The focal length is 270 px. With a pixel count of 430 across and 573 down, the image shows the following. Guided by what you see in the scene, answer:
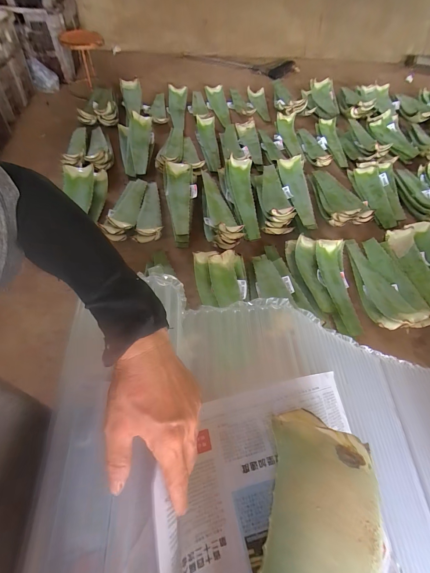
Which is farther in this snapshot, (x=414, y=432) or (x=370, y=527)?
(x=414, y=432)

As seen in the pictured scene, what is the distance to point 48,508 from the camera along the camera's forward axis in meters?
0.253

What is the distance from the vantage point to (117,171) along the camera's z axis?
1411 mm

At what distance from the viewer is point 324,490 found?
0.260 meters

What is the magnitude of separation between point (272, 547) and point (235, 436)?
109 mm

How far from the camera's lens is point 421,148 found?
5.545ft

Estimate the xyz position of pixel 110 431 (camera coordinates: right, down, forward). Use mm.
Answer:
(-87, 121, 225)

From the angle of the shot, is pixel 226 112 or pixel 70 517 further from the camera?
pixel 226 112

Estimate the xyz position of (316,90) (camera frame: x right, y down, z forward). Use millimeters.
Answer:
(752, -1463, 1992)

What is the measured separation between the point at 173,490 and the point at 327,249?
40.87 inches

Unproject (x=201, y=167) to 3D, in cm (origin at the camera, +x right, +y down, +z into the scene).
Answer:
(-6.5, -59.5, 133.7)

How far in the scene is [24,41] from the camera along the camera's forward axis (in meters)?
1.602

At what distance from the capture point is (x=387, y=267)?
3.616ft

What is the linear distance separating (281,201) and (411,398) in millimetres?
874

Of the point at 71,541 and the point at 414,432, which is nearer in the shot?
the point at 71,541

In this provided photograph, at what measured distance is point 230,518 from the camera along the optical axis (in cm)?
30.4

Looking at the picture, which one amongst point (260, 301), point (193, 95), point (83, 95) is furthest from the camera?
point (193, 95)

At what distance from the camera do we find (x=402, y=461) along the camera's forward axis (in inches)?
25.25

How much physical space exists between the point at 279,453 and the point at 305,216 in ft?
3.565

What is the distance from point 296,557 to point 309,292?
860 mm

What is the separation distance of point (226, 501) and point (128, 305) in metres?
0.257

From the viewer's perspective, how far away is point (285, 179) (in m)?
1.319

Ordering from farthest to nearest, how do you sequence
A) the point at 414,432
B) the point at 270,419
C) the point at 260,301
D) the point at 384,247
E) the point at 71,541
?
1. the point at 384,247
2. the point at 414,432
3. the point at 260,301
4. the point at 270,419
5. the point at 71,541
